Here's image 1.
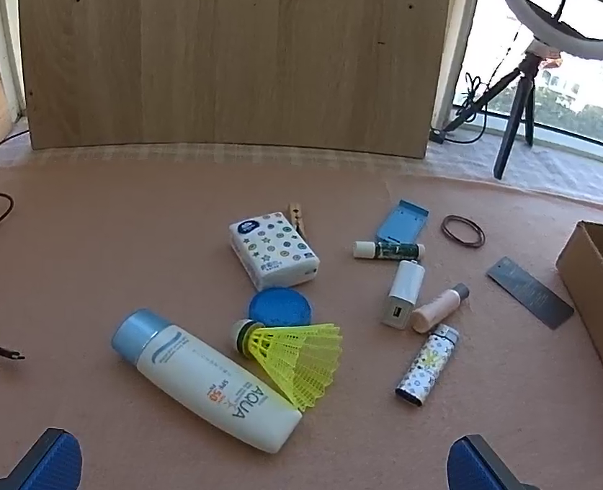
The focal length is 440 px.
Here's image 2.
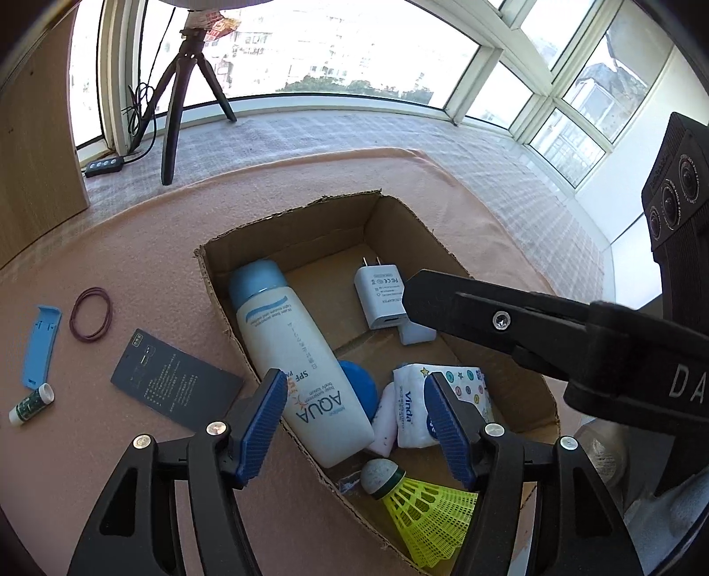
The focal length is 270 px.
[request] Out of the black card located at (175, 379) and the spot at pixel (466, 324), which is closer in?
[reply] Going with the spot at pixel (466, 324).
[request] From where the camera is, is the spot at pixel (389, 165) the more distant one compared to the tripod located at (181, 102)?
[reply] yes
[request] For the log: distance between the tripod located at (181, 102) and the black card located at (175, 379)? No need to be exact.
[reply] ~0.30 m
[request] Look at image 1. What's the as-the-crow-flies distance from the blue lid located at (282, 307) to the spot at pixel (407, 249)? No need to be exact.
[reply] They're about 0.15 m apart.
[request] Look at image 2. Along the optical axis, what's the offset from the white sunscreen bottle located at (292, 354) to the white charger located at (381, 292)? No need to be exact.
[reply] by 0.06 m
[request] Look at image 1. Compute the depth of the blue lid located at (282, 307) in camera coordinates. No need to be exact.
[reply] 0.35 m.
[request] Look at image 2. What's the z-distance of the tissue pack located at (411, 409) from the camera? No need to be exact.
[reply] Somewhere near 0.16 m.
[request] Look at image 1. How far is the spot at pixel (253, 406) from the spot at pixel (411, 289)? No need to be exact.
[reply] approx 0.16 m
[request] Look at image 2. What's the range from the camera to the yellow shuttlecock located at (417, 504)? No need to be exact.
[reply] Looks like 0.13 m.
